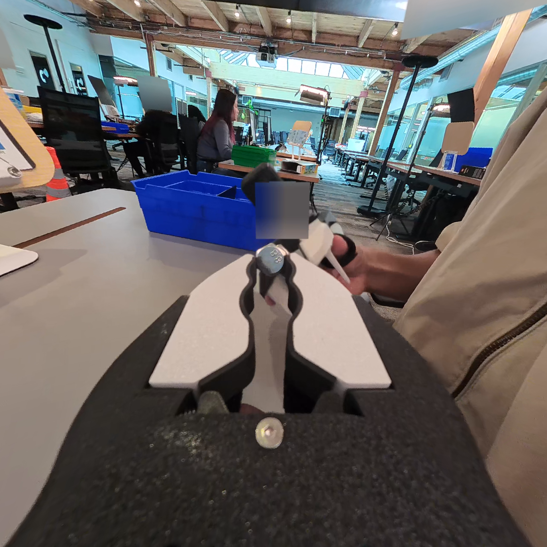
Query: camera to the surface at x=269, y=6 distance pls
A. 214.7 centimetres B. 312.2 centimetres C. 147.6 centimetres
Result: B
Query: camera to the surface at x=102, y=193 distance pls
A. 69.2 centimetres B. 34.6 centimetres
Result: A
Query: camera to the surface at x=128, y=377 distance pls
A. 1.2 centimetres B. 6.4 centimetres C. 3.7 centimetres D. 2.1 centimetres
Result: B
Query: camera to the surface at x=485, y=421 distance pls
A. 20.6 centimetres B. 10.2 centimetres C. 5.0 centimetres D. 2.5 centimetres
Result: A
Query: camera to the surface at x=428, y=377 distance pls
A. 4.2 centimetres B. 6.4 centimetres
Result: B
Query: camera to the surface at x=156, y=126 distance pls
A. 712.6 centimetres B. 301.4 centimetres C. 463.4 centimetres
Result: B
